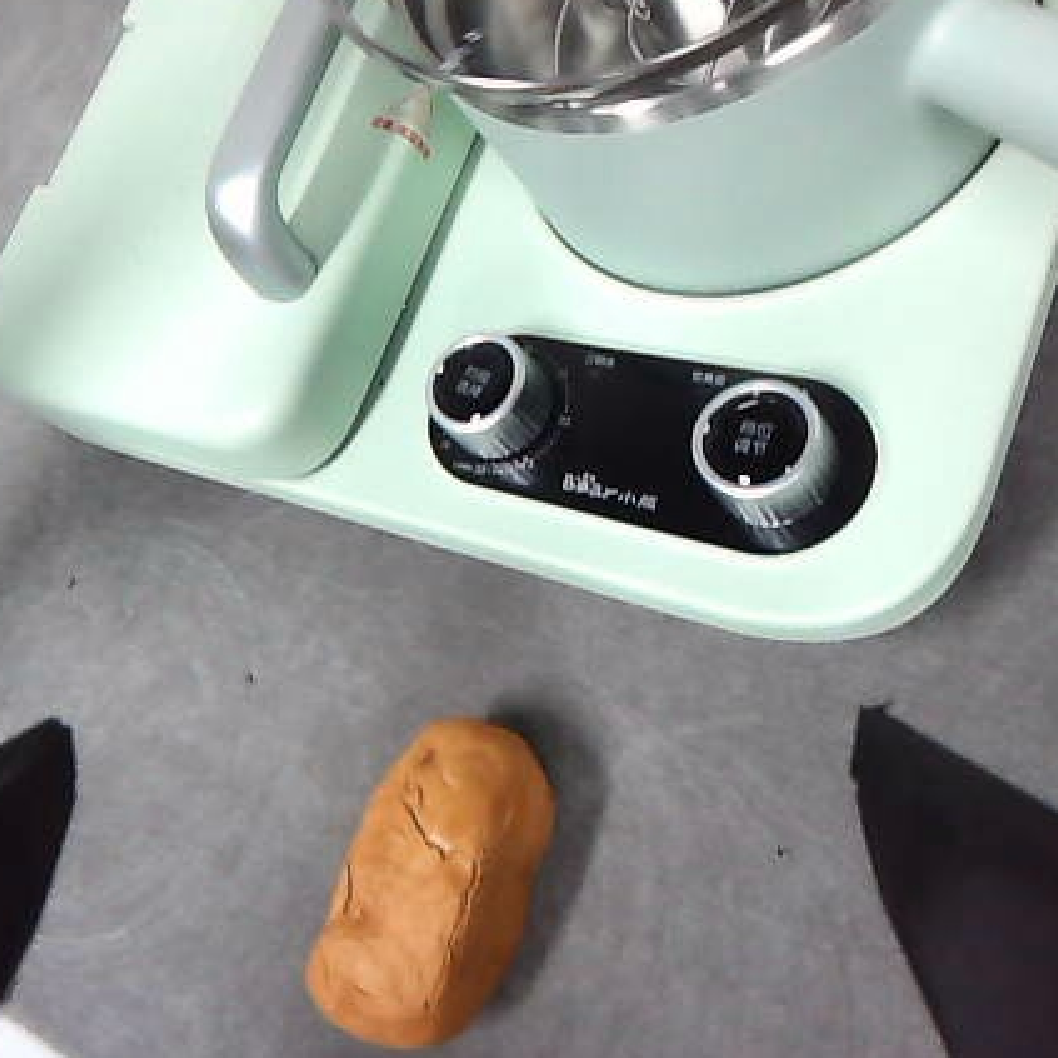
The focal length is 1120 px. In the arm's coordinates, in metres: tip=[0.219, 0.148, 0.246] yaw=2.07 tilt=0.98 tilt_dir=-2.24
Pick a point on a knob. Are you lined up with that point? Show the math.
Knob: at (488, 398)
Going straight down, the gripper lands at: (893, 953)
Gap right in the picture: about -0.069 m
Gap up in the picture: about 0.141 m
Picture right, in the arm's axes = (cos(yaw), sin(yaw)) = (cos(2.07), sin(2.07)) = (-0.479, 0.878)
Picture up, in the arm's axes = (-sin(yaw), cos(yaw)) = (-0.878, -0.479)
Move = gap right * picture right + gap up * picture up = -0.069 * (-0.479, 0.878) + 0.141 * (-0.878, -0.479) = (-0.091, -0.128) m
New position = tip + move = (0.219, 0.148) + (-0.091, -0.128) = (0.128, 0.020) m
Length of the move = sqrt((-0.091)^2 + (-0.128)^2) = 0.157 m
Lined up (within 0.02 m)? 0.157 >= 0.02, so no
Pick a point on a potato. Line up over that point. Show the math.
Potato: at (418, 941)
Going straight down, the gripper lands at: (893, 953)
Gap right in the picture: about -0.111 m
Gap up in the picture: about 0.003 m
Picture right, in the arm's axes = (cos(yaw), sin(yaw)) = (cos(2.07), sin(2.07)) = (-0.479, 0.878)
Picture up, in the arm's axes = (-sin(yaw), cos(yaw)) = (-0.878, -0.479)
Move = gap right * picture right + gap up * picture up = -0.111 * (-0.479, 0.878) + 0.003 * (-0.878, -0.479) = (0.051, -0.099) m
New position = tip + move = (0.219, 0.148) + (0.051, -0.099) = (0.270, 0.049) m
Length of the move = sqrt(0.051^2 + (-0.099)^2) = 0.111 m
Lined up before the move (within 0.02 m)? 0.111 >= 0.02, so no
